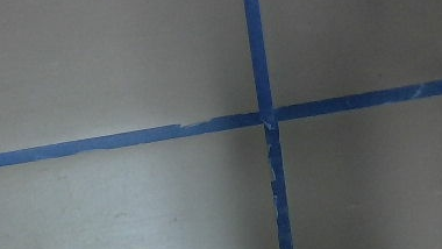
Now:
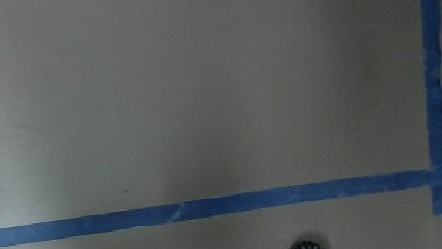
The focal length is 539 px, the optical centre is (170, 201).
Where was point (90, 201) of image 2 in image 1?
[351, 84]
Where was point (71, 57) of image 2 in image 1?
out of view
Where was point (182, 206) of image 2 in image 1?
[422, 86]
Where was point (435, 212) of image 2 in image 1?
out of view
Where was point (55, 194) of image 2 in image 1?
[325, 80]
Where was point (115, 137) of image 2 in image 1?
[373, 34]
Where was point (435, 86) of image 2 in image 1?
out of view
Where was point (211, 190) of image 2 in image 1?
out of view
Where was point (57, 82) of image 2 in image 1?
out of view
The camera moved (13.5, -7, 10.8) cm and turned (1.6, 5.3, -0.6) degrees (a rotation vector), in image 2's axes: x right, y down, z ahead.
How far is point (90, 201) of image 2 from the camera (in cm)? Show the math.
Same point in image 1: (351, 84)
Lens distortion: small
With the camera's turn undone = (351, 84) rotated by (-1.6, -5.3, 0.6) degrees = (297, 104)
Disparity in x = 297 - 90 = 207 px
Pixels from centre = 297 - 170 = 127 px
Depth = (focal length * move right - pixels from centre * move ahead) / disparity = (539 * 13.5 - 127 * 10.8) / 207 = (7276.5 - 1371.6) / 207 = 5904.9 / 207 = 28.5 cm
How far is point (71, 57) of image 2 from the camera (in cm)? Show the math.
Same point in image 1: out of view, so can't triangulate
Estimated depth ≈ 27.4 cm
